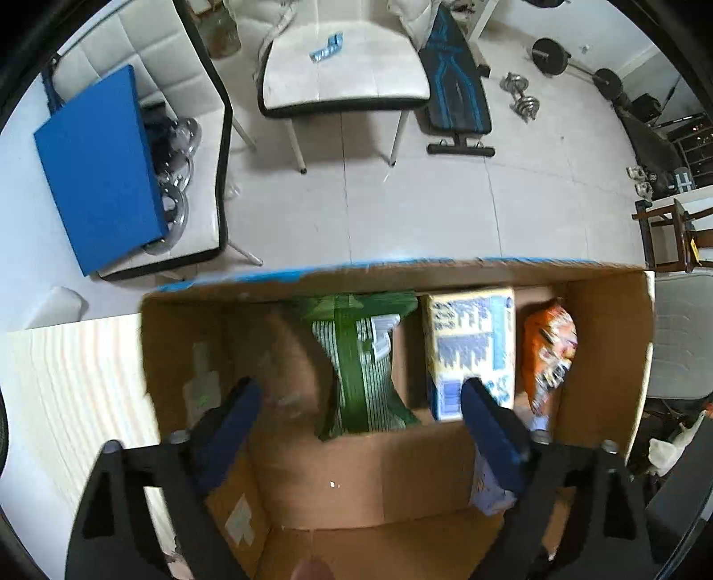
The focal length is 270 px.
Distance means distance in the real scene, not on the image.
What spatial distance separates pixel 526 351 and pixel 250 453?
26.2 cm

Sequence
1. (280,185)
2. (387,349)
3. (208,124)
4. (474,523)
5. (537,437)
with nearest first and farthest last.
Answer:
1. (537,437)
2. (387,349)
3. (474,523)
4. (208,124)
5. (280,185)

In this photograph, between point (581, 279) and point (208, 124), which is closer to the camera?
point (581, 279)

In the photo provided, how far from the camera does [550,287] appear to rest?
0.22 metres

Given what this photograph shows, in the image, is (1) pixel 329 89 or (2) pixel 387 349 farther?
(1) pixel 329 89

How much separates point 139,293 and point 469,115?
144.0 centimetres

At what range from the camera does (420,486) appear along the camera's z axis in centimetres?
22.6

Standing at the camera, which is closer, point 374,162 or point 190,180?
point 190,180

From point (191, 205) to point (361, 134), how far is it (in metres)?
0.74

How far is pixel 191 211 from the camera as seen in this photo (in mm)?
500

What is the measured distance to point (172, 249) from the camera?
1.637ft

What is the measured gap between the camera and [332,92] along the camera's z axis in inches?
20.33

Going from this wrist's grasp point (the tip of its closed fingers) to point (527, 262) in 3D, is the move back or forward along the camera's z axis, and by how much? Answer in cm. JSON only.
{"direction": "back", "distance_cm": 1.9}

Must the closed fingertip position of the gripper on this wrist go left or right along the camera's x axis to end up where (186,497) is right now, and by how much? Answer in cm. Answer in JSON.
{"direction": "left", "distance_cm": 4.3}

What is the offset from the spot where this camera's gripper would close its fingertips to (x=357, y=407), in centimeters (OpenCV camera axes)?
(0.0, 3.2, 3.7)

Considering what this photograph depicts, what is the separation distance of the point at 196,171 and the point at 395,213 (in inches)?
27.32

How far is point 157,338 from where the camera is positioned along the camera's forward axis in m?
0.12

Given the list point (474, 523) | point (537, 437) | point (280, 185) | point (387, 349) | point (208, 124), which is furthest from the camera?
point (280, 185)

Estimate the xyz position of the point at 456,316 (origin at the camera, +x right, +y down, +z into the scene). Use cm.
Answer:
(6.6, 0.9, 17.5)

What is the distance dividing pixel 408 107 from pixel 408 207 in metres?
0.43

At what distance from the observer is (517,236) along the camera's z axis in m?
0.99

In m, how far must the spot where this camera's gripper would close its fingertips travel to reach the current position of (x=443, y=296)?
0.08

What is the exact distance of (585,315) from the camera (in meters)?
0.20

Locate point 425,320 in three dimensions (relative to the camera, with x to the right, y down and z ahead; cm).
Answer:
(4.9, 1.3, 19.3)

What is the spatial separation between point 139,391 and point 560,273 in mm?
393

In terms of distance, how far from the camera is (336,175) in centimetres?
95.4

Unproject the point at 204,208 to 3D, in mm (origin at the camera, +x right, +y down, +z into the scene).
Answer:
(-333, -205, 503)
